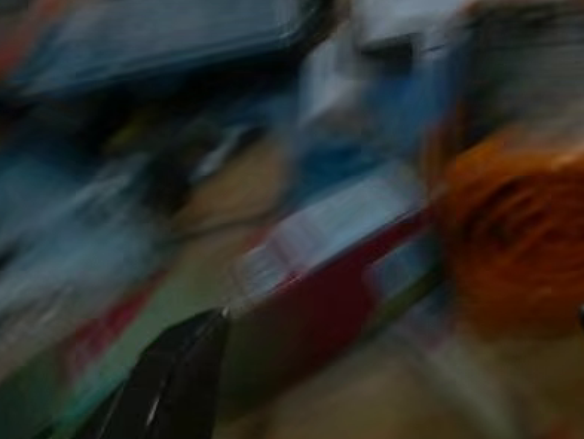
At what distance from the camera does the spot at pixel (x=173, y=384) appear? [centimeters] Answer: 8.2 cm, roughly.
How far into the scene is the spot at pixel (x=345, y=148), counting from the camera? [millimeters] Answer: That's 231 mm.
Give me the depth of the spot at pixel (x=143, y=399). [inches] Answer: Roughly 3.1 in from the viewpoint.
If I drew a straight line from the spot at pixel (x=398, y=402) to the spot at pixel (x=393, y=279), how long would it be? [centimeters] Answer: Straight line: 3.7 cm.
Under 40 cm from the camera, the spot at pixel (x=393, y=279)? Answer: Yes.
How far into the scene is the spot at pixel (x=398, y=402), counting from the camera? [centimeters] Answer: Roughly 16.2 cm.
